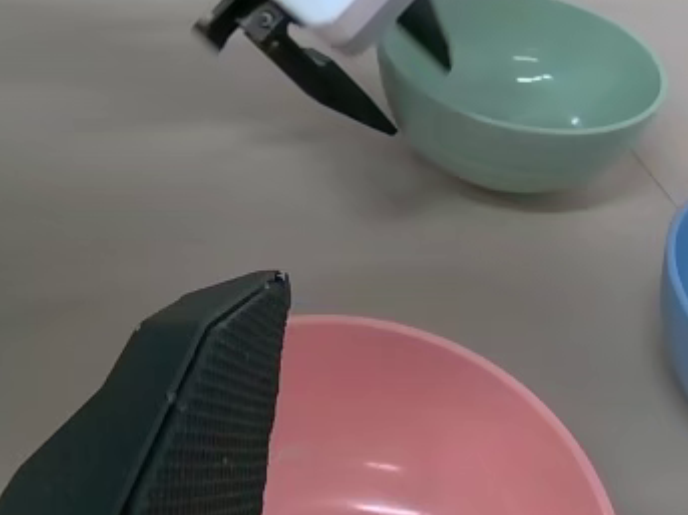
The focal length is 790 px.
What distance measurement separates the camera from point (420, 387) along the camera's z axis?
22.8 centimetres

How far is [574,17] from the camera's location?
1.251 ft

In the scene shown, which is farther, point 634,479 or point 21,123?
point 21,123

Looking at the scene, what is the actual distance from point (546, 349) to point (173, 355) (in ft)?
0.765

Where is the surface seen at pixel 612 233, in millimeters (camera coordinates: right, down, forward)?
(119, -11, 341)

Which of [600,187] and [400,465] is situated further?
[600,187]

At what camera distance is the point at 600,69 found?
1.253 feet

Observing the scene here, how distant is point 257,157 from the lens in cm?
35.6

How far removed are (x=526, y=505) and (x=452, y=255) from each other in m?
0.129

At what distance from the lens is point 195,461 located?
7.4 centimetres

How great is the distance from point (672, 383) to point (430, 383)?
112 millimetres

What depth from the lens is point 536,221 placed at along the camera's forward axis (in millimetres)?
342

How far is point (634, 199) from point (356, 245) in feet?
0.454

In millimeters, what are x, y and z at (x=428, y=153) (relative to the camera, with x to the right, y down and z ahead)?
(36, -44, 331)

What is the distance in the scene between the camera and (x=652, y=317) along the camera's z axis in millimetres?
307

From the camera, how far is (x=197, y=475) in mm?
74

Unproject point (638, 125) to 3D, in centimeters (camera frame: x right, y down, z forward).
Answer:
(12.3, -5.5, 31.6)

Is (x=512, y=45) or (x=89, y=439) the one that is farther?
(x=512, y=45)

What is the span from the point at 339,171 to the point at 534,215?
89mm

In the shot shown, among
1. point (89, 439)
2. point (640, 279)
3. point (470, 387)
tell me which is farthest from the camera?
point (640, 279)

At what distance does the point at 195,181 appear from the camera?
34.2 cm

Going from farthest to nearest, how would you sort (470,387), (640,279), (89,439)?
(640,279)
(470,387)
(89,439)

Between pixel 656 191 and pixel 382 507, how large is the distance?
0.216m
